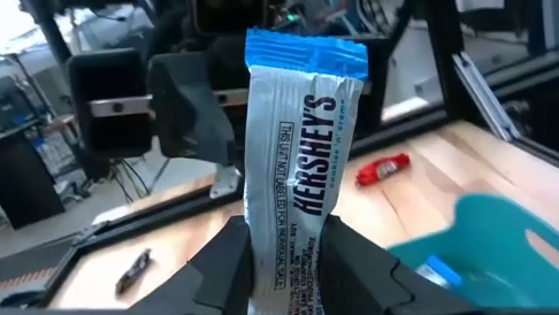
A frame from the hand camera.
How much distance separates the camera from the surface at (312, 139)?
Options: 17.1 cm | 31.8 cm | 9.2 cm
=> 9.2 cm
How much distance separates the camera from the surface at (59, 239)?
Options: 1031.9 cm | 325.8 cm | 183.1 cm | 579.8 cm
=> 325.8 cm
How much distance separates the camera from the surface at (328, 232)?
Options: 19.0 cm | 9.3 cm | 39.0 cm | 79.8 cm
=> 9.3 cm
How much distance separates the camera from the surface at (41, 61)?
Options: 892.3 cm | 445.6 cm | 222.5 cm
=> 445.6 cm
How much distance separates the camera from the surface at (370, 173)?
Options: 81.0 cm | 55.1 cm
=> 55.1 cm
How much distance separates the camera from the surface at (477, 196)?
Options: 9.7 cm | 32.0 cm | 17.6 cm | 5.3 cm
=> 32.0 cm
